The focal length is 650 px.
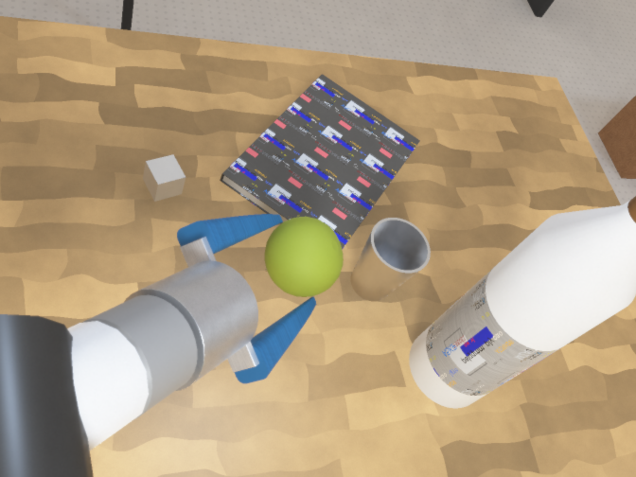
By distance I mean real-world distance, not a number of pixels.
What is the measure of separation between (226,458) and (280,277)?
174 millimetres

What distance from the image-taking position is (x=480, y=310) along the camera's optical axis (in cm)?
56.1

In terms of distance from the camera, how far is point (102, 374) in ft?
1.020

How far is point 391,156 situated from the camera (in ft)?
2.659

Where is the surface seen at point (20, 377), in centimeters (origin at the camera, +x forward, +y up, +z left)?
(27.0, -5.8, 12.5)

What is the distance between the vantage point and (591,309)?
18.91 inches

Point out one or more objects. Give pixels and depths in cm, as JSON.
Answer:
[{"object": "bottle", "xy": [540, 297], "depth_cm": 49.7}, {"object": "cube", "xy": [164, 177], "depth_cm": 66.4}, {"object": "cup", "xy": [394, 249], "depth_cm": 69.6}, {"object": "book", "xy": [323, 160], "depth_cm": 77.1}]

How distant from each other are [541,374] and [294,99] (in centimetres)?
44.5

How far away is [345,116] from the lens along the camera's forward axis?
822mm

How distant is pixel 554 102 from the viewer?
3.302 ft

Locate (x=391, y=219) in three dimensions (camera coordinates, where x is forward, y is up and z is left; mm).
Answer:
(663, 20, -75)

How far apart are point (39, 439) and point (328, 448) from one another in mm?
379

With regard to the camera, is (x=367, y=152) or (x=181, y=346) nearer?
(x=181, y=346)

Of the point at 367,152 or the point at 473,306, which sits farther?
the point at 367,152

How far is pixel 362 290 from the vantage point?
69.0 centimetres

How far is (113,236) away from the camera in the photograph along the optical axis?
2.118 ft

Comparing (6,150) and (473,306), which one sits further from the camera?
(6,150)

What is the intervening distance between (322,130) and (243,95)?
0.356 ft
